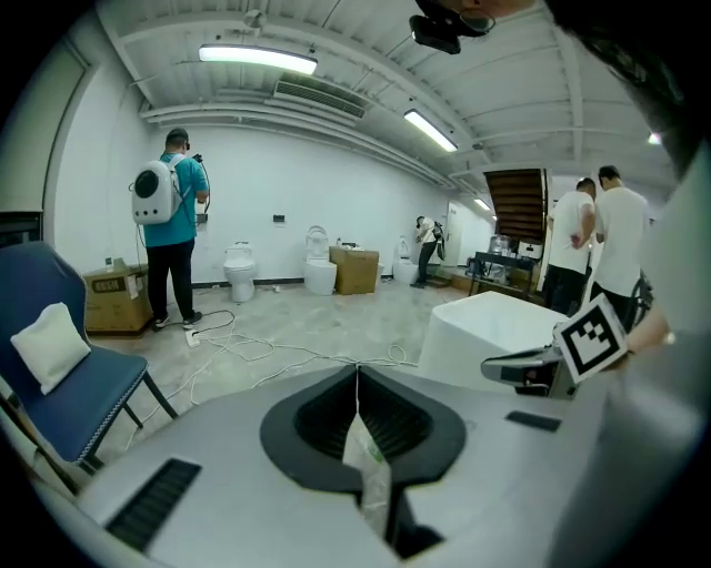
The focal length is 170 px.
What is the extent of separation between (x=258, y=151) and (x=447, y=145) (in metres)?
3.052

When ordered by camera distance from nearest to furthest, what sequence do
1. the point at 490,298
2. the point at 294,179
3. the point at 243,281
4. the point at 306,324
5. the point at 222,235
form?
the point at 490,298
the point at 306,324
the point at 243,281
the point at 222,235
the point at 294,179

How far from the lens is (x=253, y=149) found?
1.958 m

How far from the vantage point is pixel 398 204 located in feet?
11.621

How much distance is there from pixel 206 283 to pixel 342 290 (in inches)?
85.58

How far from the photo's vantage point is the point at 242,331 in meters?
1.258

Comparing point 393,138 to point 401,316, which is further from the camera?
point 393,138

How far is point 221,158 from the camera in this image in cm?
176.2

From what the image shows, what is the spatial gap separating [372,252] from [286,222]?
4.901 feet

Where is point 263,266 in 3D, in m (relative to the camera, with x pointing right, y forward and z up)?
(-1.492, 2.558, 0.265)

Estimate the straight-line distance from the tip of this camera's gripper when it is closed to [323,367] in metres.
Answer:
1.026

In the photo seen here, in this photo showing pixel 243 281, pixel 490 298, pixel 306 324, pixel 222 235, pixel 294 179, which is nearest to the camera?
pixel 490 298

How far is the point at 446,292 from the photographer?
10.227 feet

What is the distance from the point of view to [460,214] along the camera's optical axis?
4.933m

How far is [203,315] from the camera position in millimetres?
1363

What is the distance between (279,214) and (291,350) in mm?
2210

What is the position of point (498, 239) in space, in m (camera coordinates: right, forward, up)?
(3.629, 3.408, 1.111)

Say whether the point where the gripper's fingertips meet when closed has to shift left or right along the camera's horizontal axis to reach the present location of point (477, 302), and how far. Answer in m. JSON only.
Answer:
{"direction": "right", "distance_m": 0.557}

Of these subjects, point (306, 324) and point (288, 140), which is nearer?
point (306, 324)

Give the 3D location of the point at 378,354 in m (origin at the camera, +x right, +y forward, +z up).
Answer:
(0.174, 1.171, -0.529)

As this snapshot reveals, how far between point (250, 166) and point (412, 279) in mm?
3625

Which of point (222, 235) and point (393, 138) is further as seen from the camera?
point (393, 138)

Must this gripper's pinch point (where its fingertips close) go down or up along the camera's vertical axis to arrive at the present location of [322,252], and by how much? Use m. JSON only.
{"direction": "up", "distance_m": 0.548}

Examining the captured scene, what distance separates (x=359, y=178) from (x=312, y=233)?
1.521 m

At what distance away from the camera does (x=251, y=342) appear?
44.57 inches

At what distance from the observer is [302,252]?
281.9 centimetres

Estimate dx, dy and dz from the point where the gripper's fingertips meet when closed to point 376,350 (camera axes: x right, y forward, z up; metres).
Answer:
(0.157, 1.121, -0.465)
